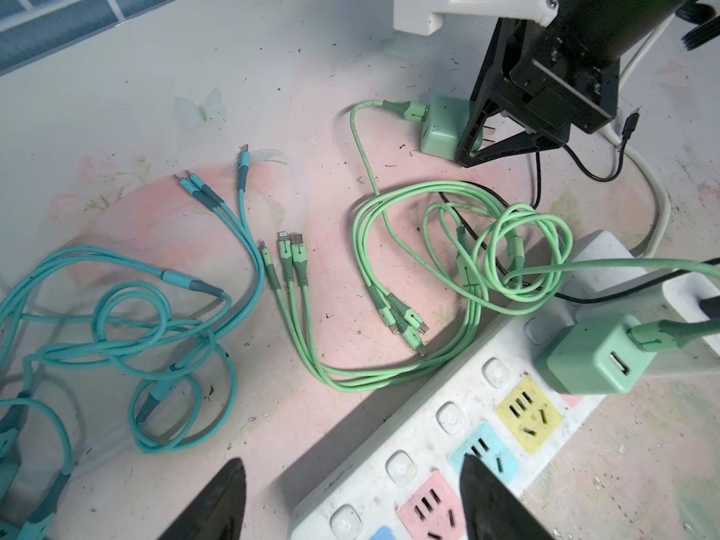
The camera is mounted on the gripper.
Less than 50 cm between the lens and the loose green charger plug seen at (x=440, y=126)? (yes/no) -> Yes
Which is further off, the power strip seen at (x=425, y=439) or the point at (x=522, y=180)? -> point at (x=522, y=180)
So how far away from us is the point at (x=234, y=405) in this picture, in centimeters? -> 20.1
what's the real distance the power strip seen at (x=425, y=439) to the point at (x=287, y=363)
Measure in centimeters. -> 10.4
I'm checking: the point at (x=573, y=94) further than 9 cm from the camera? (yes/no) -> Yes
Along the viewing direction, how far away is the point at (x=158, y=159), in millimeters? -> 251
